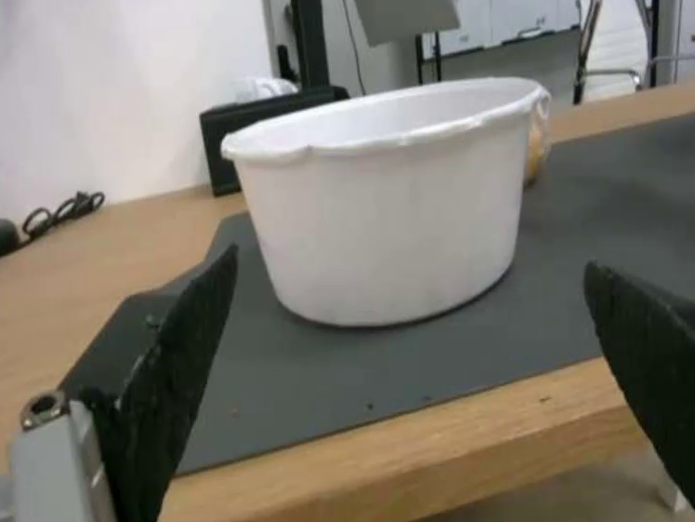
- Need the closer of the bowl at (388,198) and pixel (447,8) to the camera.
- In the depth comparison of the bowl at (388,198) and pixel (447,8), the closer one is the bowl at (388,198).
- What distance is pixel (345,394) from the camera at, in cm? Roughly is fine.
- The range from the camera to pixel (345,394) is 24 centimeters.
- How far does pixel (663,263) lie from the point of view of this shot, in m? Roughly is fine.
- Pixel (663,263) lies at roughly 0.29 meters from the camera.
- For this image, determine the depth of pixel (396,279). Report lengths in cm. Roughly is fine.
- Pixel (396,279) appears at a camera distance of 27 centimeters.
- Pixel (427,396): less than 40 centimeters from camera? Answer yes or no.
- yes
